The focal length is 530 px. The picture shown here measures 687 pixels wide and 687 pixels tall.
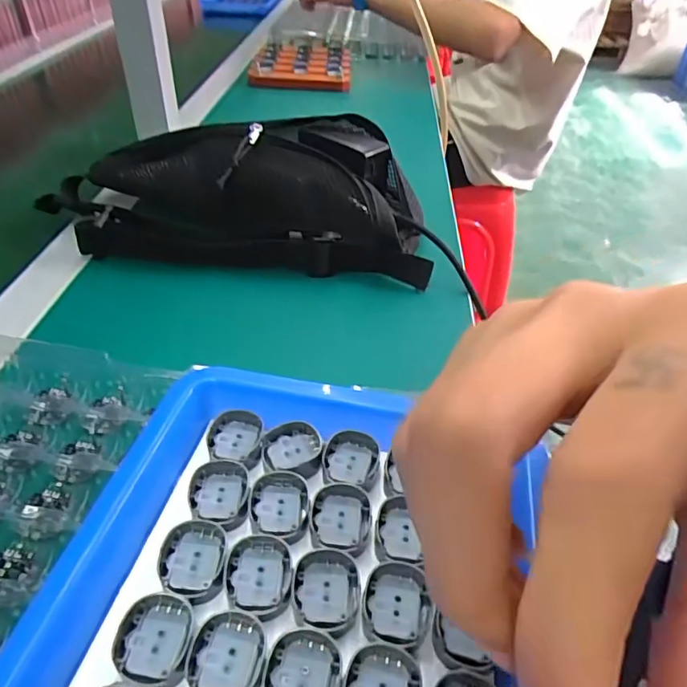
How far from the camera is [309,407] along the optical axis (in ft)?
0.833

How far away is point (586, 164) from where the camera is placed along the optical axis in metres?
2.139

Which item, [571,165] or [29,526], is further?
[571,165]

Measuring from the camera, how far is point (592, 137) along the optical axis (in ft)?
7.541

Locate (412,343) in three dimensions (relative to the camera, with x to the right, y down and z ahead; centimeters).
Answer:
(5.4, 0.0, 41.7)

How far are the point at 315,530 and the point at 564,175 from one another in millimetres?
2224

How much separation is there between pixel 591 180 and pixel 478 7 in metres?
1.495

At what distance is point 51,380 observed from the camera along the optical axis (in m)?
0.304

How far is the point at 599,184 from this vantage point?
198.7 centimetres

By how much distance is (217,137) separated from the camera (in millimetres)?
449

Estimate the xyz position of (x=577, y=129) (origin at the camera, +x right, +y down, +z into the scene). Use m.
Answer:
(1.034, -0.946, 2.354)

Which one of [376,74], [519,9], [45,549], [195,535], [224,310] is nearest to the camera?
[195,535]

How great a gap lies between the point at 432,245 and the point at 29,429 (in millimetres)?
303

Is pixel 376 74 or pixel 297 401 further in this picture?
pixel 376 74

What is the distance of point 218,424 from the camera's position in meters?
0.257

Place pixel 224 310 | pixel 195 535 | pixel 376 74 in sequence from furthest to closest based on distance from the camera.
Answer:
1. pixel 376 74
2. pixel 224 310
3. pixel 195 535

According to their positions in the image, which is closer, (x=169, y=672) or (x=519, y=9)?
(x=169, y=672)

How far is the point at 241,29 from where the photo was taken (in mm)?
1191

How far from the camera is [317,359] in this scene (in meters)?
0.419

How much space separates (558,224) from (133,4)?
163.2 centimetres

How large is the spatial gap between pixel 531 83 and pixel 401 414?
833 millimetres

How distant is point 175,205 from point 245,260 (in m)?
0.084

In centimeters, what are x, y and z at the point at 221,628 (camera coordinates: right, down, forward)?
(-4.3, 10.1, 18.9)
